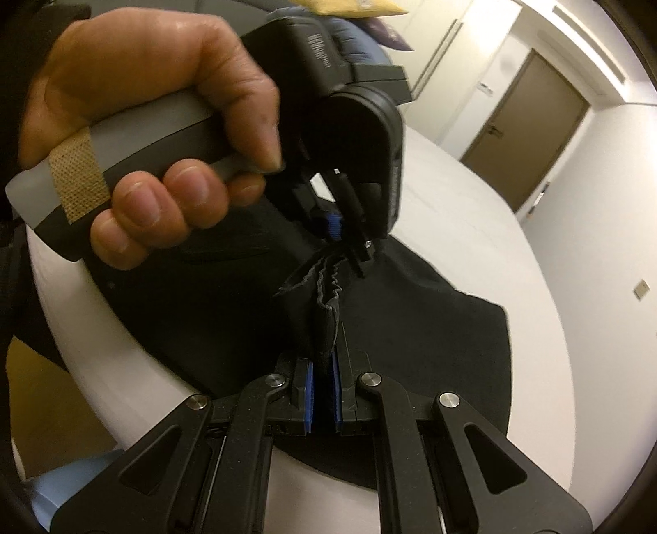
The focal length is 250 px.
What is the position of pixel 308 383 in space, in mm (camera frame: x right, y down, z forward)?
(-5, 38, 78)

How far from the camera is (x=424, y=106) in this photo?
6.273ft

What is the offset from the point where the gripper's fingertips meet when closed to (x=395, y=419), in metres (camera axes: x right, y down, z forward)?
(0.018, 0.004, -0.073)

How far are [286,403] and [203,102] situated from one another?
4.25 inches

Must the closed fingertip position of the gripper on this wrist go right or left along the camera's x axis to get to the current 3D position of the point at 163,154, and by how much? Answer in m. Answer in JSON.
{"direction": "left", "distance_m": 0.057}

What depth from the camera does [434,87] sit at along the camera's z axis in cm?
175.8

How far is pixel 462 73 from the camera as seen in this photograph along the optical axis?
1.553m

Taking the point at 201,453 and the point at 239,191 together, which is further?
the point at 239,191

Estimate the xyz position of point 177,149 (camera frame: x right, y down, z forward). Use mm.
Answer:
(-51, -41, 73)

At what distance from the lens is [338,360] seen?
0.292ft

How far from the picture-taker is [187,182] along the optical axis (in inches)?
2.82

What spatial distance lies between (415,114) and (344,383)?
2.559 meters

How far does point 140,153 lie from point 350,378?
0.105 metres

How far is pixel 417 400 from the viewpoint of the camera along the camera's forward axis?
0.069 m

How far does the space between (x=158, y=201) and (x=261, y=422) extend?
0.231ft

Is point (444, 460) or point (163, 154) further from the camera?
point (163, 154)

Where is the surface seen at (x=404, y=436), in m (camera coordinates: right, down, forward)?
(0.020, 0.041, 0.050)

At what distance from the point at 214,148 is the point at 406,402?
0.108 metres

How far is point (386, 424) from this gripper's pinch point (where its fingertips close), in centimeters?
7.6

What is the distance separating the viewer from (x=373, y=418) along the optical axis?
0.204 feet

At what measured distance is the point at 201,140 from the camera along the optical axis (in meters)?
0.078

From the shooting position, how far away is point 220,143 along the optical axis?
0.084 m

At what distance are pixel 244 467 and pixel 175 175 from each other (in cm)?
8.5
